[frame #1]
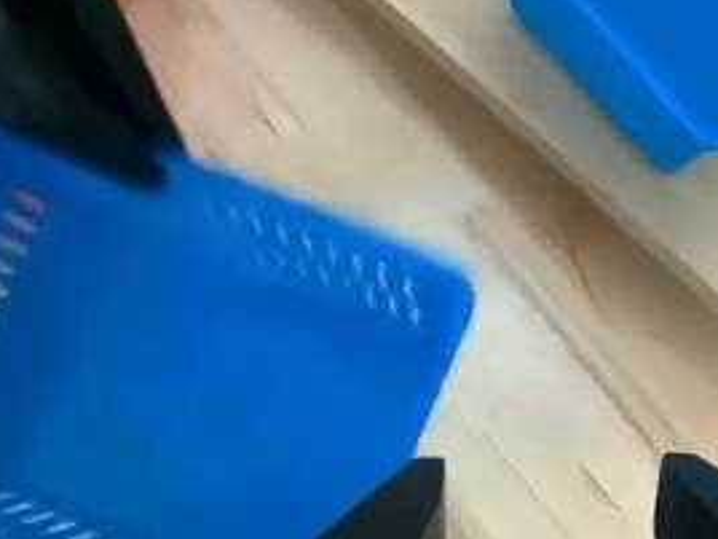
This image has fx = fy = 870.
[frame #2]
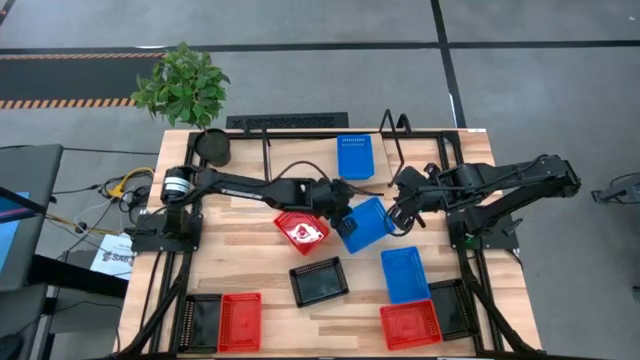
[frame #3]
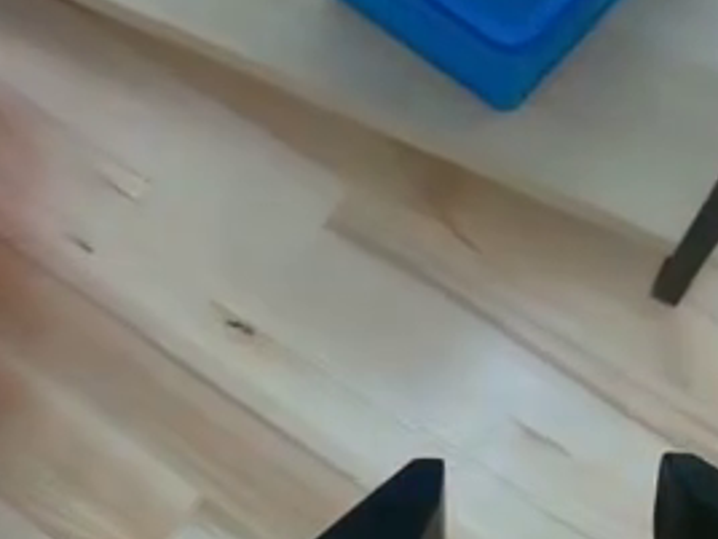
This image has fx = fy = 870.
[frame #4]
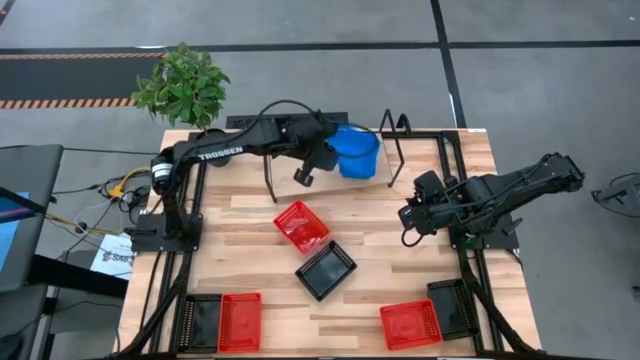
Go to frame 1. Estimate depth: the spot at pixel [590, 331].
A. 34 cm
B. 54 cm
A. 34 cm

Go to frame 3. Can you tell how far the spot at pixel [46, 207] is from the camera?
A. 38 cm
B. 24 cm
A. 38 cm

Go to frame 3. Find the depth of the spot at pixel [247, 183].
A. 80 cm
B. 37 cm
B. 37 cm

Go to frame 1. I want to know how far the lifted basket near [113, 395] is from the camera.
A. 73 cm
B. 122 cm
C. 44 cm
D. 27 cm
D. 27 cm

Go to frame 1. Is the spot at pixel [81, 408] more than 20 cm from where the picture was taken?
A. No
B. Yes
B. Yes

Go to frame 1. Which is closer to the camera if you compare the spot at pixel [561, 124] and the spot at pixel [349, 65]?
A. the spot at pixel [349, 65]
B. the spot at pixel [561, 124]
B. the spot at pixel [561, 124]

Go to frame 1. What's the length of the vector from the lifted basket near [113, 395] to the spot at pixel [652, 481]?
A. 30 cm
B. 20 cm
B. 20 cm

